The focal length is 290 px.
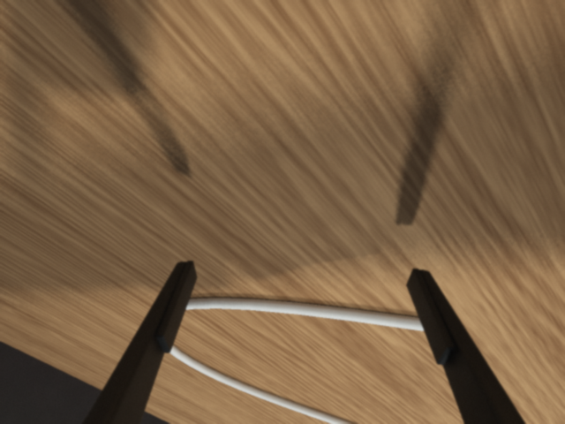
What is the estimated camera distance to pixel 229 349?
239 mm

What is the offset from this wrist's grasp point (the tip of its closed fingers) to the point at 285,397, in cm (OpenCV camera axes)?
(-0.5, 15.8, 16.5)

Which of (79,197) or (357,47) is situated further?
(79,197)

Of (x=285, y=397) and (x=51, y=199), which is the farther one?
(x=285, y=397)

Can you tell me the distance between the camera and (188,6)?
0.09 m

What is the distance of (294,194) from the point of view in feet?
0.41

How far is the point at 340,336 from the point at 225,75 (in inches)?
6.67

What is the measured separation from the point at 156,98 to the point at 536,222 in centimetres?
15.4

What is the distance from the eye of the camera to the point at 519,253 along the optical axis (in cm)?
12.1

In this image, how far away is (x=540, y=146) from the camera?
0.09 metres

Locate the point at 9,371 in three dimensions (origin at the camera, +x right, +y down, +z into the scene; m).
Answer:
(-0.433, 0.252, 0.452)

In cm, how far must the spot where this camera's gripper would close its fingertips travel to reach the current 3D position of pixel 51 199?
15.0

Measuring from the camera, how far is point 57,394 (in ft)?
1.57

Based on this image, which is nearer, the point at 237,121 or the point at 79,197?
the point at 237,121

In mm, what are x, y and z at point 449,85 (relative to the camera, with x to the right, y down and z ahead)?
(51, -39, 88)

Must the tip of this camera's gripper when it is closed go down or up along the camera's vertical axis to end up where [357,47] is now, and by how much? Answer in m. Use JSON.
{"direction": "up", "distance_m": 0.075}

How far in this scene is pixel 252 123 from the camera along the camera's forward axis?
0.11m

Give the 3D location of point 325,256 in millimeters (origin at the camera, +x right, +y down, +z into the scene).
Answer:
(22, 23, 146)

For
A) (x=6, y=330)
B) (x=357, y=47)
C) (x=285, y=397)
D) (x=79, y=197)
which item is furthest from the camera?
(x=6, y=330)

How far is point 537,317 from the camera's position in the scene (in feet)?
0.47

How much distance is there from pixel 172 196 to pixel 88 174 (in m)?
0.04

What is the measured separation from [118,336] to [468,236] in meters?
0.30

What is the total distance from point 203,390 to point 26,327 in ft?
0.67

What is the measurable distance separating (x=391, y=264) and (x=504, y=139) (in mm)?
71

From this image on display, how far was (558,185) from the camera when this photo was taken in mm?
100

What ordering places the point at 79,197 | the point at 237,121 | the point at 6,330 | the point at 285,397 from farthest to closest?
the point at 6,330 > the point at 285,397 > the point at 79,197 > the point at 237,121
